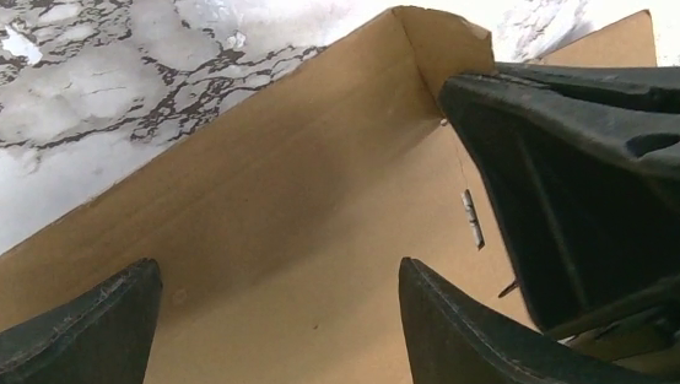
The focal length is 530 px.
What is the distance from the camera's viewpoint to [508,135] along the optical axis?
5.76 inches

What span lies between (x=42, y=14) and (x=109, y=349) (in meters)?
0.080

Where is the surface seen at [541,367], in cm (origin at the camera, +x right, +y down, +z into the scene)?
(2.8, 2.4, 7.5)

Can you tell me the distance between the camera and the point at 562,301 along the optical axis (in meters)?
0.142

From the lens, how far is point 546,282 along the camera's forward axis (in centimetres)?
14.5

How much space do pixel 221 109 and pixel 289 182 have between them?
0.033 meters

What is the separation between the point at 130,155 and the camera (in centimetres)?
14.0

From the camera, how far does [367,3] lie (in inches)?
6.77

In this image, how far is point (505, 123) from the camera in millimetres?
146

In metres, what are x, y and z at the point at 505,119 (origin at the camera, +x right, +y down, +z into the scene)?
(0.044, -0.019, 0.145)

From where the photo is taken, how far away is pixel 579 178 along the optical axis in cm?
13.0

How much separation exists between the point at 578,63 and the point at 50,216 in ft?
0.704

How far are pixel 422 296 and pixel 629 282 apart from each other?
0.049 meters

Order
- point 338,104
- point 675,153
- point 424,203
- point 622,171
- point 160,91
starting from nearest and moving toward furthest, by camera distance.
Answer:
1. point 675,153
2. point 622,171
3. point 160,91
4. point 338,104
5. point 424,203

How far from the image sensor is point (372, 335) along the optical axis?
20.7cm

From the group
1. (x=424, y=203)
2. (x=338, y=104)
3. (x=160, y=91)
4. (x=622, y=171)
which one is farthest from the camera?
(x=424, y=203)

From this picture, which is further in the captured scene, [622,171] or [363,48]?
[363,48]

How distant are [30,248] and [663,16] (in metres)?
0.295

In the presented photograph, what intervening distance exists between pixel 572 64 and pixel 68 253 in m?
0.210

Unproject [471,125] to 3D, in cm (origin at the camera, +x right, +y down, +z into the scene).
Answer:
(3.9, -2.0, 16.1)

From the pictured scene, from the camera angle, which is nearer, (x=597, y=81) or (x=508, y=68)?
(x=597, y=81)

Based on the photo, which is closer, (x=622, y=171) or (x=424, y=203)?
(x=622, y=171)

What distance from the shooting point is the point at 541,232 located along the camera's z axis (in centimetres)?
14.7
